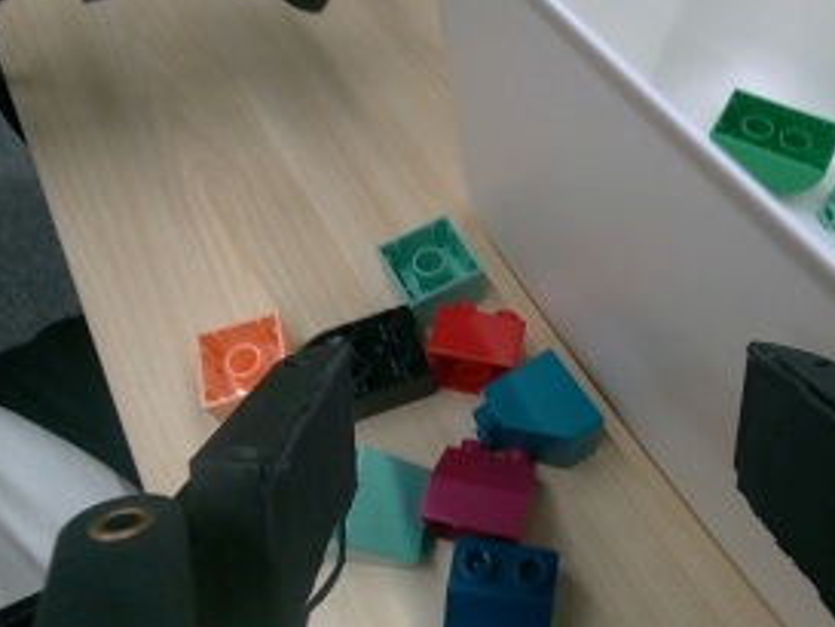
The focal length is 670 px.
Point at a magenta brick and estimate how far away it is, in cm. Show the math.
Pixel: (481, 487)
Edge pixels: (427, 487), (534, 492)
Span in pixels = sqrt((534 - 427)^2 + (492 - 487)^2) = 107 px
True span: about 3.3 cm
Depth = focal length * true span / span in pixels = 670 * 3.3 / 107 = 20.7 cm
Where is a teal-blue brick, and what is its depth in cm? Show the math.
Pixel: (539, 405)
Edge pixels: (503, 377), (570, 464)
Span in pixels = sqrt((570 - 503)^2 + (464 - 377)^2) = 110 px
True span: about 3.9 cm
Depth = focal length * true span / span in pixels = 670 * 3.9 / 110 = 23.8 cm
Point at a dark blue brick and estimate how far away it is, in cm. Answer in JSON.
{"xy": [500, 597], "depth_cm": 19.2}
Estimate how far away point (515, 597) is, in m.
0.192
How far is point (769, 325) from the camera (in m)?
0.126
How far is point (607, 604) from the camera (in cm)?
21.8
